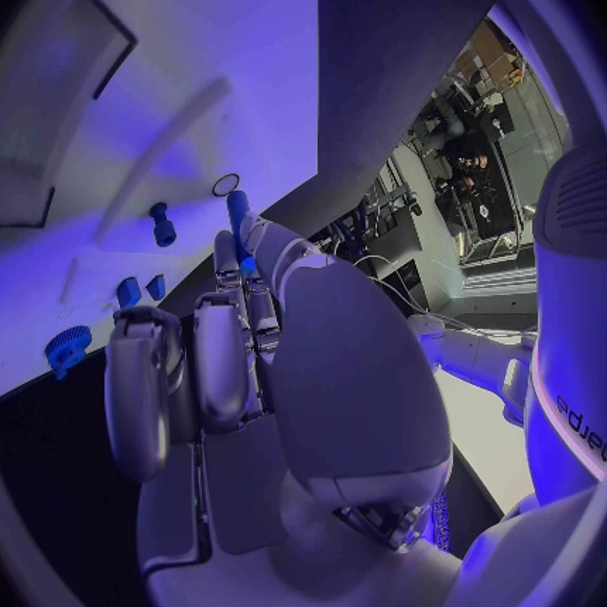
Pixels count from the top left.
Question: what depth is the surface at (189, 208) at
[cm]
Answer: Roughly 12.0 cm from the viewpoint.

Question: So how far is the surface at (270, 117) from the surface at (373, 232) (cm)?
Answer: They're about 153.8 cm apart.

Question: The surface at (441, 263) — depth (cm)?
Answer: I'd say 282.5 cm.

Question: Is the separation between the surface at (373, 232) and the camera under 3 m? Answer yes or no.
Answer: yes

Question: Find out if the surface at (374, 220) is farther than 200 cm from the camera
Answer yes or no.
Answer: no

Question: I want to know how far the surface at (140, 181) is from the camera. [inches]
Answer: Its depth is about 2.7 in.

